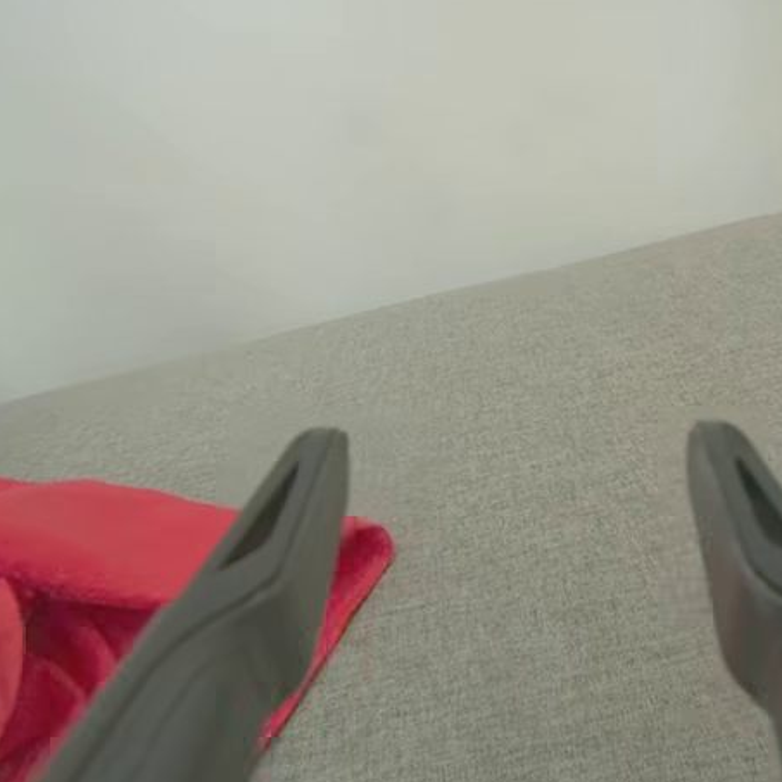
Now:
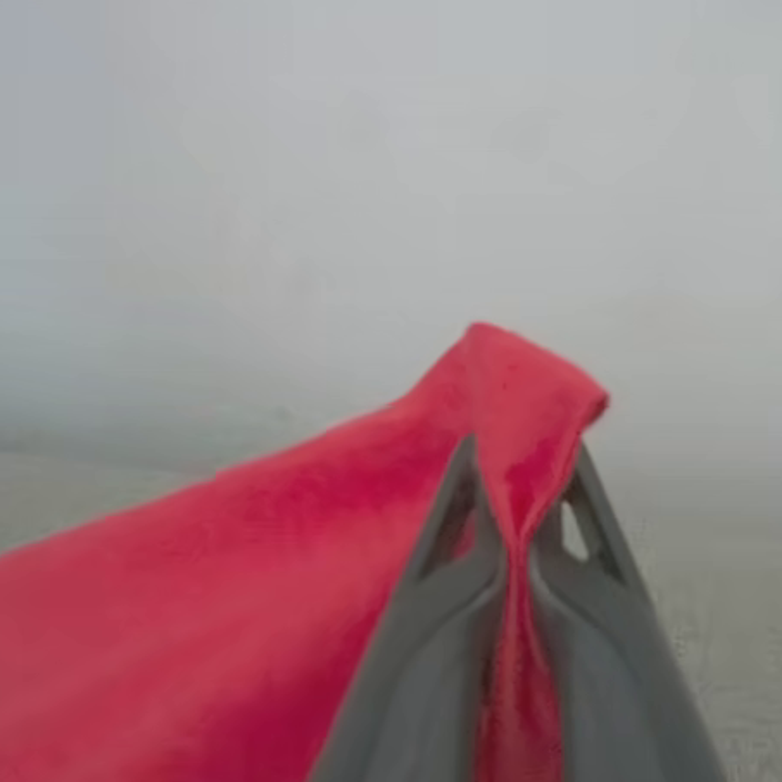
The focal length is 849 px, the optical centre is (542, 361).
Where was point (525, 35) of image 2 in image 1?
out of view
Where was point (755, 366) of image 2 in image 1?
[592, 180]
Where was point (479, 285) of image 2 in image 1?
[392, 179]
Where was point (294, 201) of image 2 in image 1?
[254, 156]
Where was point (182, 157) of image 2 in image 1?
[172, 149]
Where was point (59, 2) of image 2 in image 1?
[73, 63]
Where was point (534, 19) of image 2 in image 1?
out of view
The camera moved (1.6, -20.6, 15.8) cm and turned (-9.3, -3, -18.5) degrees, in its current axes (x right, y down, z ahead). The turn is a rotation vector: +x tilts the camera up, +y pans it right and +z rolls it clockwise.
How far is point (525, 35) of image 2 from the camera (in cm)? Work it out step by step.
In image 1: out of view, so can't triangulate
Estimated depth ≈ 33.7 cm
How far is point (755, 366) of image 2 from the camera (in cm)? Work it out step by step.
In image 1: (592, 180)
Lens distortion: small
With the camera's turn undone = (592, 180) rotated by (9.3, 3, 18.5) degrees = (720, 65)
Disparity in y = 65 - 366 = -301 px
Pixels from centre = 65 - 361 = -296 px
Depth = (focal length * move down - pixels from centre * move ahead) / disparity = (849 * (-20.6) - (-296) * 15.8) / (-301) = (-17489.4 - (-4676.8)) / (-301) = -12812.6 / (-301) = 42.6 cm
